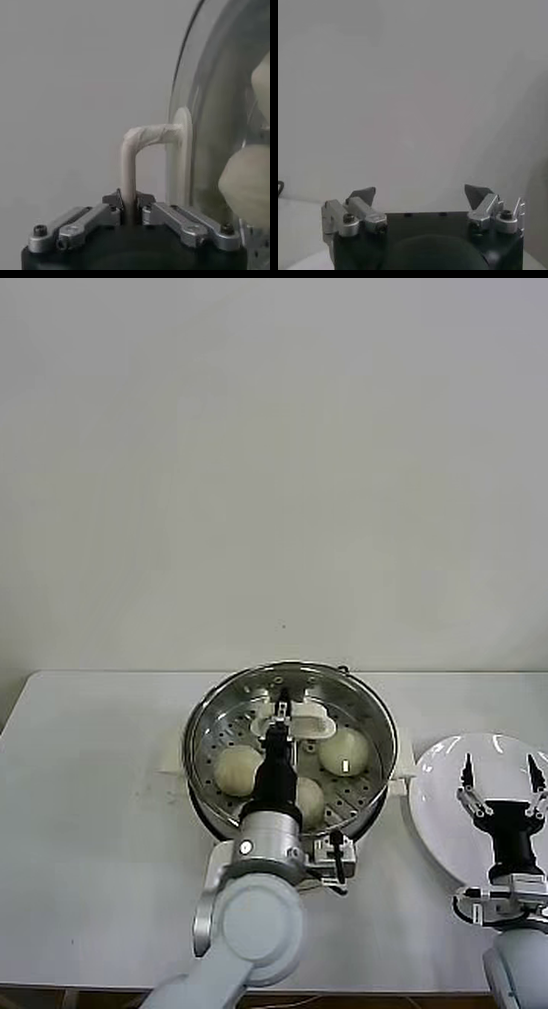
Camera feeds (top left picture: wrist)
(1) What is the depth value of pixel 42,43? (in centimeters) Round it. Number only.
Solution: 51
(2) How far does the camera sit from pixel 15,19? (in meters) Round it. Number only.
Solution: 0.51
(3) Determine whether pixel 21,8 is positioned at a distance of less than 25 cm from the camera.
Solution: no
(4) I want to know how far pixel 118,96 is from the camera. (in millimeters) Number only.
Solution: 524
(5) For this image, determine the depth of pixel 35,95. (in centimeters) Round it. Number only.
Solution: 50
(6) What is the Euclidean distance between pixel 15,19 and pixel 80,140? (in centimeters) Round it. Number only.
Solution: 26
